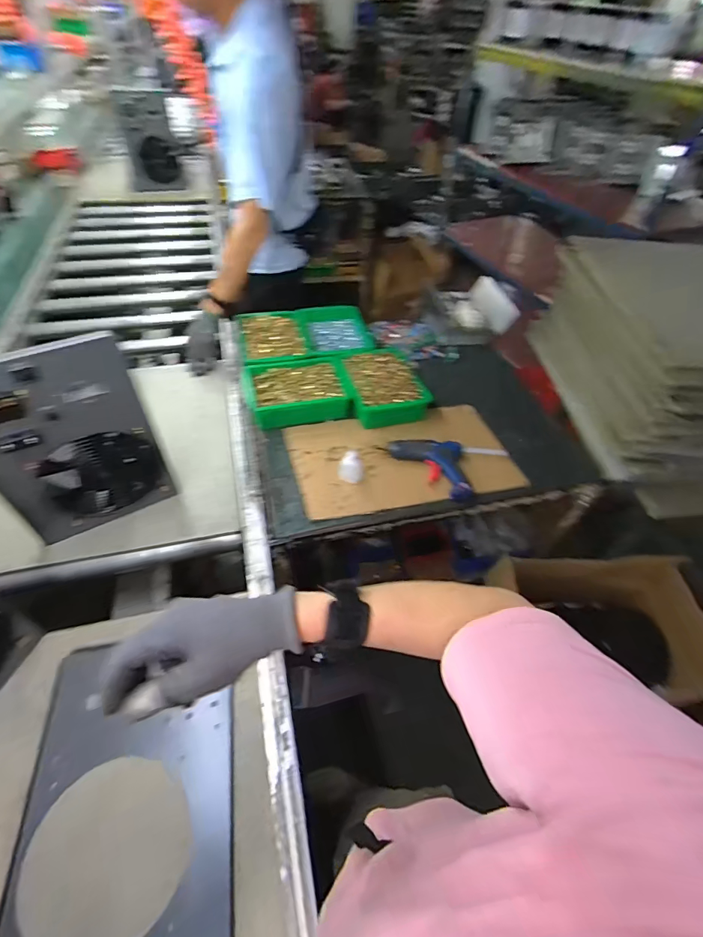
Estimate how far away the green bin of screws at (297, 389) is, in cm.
110.7
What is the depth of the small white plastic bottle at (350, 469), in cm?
90.8
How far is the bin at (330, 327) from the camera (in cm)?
127.5
